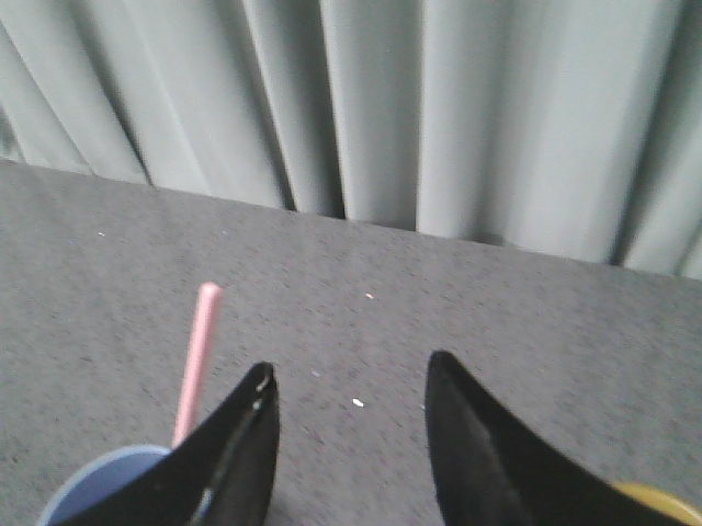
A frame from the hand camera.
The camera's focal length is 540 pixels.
**Tell me the distance from the camera to the point at column 66, row 389. Roughly is fine. Tell me briefly.**
Roughly 462 millimeters from the viewpoint.

**Tell me the distance from the camera to the point at column 72, row 115. Roughly is fine. Tell me briefly.**
Roughly 636 millimeters from the viewpoint.

**Tell me the distance from the camera to the point at column 70, row 45. Roughly is fine. Tell me briefly.**
Roughly 575 millimeters from the viewpoint.

**Tell me the distance from the camera to the point at column 286, row 469. Roughly is fine. Tell me briefly.**
Roughly 383 millimeters from the viewpoint.

**Tell me the distance from the camera to the point at column 602, row 354. Roughly is fine. Tell me briefly.**
Roughly 427 millimeters from the viewpoint.

**Tell me the distance from the camera to the point at column 439, row 412. Roughly is fine. Tell me briefly.**
Roughly 102 millimeters from the viewpoint.

